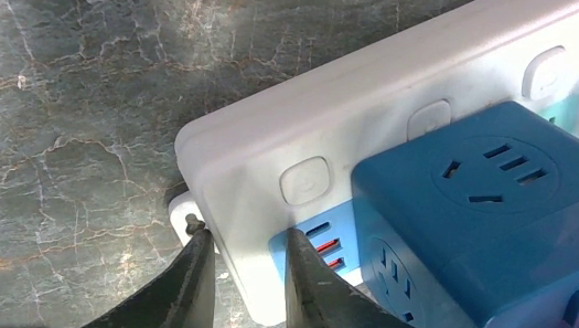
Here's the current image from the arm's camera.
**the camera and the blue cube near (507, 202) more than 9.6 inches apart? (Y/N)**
N

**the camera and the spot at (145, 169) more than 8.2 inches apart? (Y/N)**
N

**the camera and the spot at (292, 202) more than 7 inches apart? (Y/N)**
N

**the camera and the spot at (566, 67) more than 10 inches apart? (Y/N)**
N

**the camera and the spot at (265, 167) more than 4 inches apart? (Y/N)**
Y

